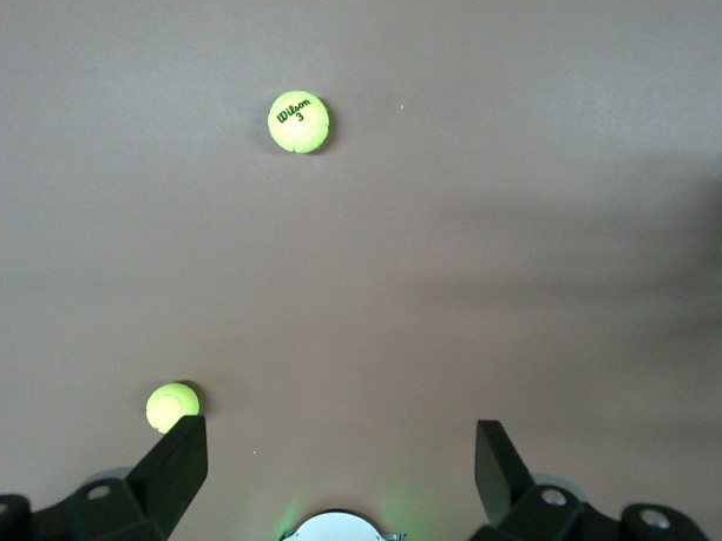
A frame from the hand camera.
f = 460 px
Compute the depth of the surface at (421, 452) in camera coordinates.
67.2 centimeters
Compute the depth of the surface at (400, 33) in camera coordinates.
52.9 centimeters
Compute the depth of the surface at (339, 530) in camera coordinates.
68.0 centimeters
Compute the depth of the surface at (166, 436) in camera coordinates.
13.5 centimeters
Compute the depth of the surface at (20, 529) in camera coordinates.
9.8 centimeters
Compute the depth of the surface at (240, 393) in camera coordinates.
65.6 centimeters
